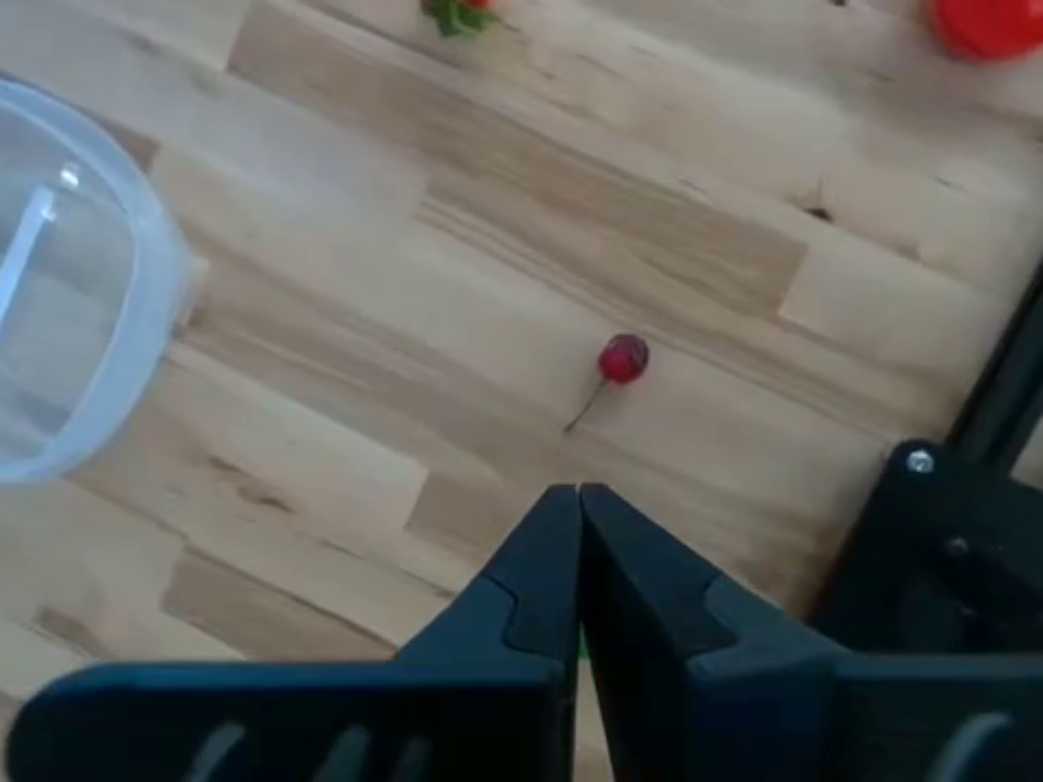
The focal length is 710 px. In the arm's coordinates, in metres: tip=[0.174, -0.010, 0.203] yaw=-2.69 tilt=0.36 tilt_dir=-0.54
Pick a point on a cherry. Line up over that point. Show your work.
Cherry: pixel (620, 361)
Spot straight below the gripper: (633, 408)
Error right in the picture ≈ -0.005 m
Error up in the picture ≈ 0.021 m
Picture right, in the arm's axes = (cos(yaw), sin(yaw)) = (cos(-2.69), sin(-2.69)) = (-0.900, -0.436)
Picture up, in the arm's axes = (-sin(yaw), cos(yaw)) = (0.436, -0.900)
Move = error right × picture right + error up × picture up = -0.005 × (-0.900, -0.436) + 0.021 × (0.436, -0.900) = (0.014, -0.017) m
Goal = tip + move = (0.174, -0.010) + (0.014, -0.017) = (0.188, -0.027) m
Distance to move = √(0.014² + (-0.017)²) = 0.022 m
Lined up before moving (within 0.02 m)? 0.022 ≥ 0.02, so no
